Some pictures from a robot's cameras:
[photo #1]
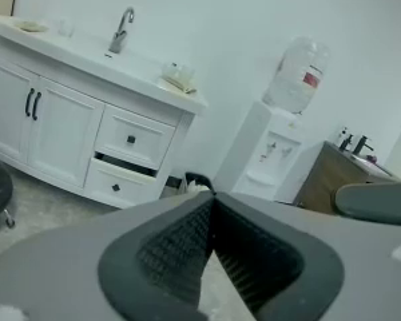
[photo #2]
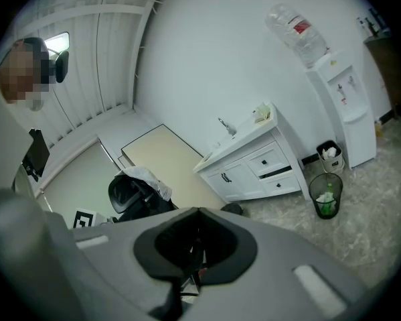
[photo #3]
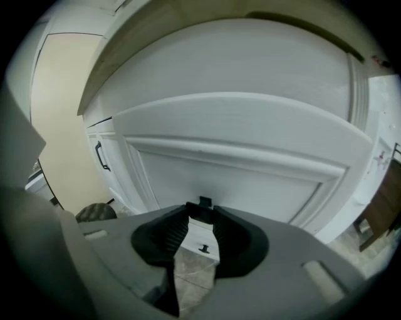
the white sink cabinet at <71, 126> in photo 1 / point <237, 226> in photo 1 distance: 845 millimeters
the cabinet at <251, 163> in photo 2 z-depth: 750 millimeters
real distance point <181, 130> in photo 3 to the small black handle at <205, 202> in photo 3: 107 millimeters
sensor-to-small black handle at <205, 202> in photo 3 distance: 135 millimeters
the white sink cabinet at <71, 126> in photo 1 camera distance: 733 millimeters
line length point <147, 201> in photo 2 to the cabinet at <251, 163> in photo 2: 768 millimeters
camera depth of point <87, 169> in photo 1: 845 millimeters
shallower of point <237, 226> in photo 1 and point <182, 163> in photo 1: Point <237, 226> in photo 1
